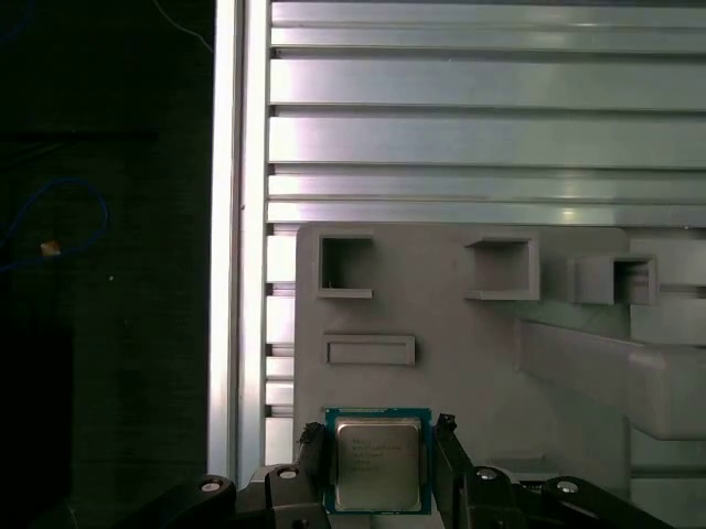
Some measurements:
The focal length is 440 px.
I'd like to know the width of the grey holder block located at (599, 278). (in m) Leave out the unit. 0.027
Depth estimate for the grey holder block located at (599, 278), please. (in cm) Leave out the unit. 25.2
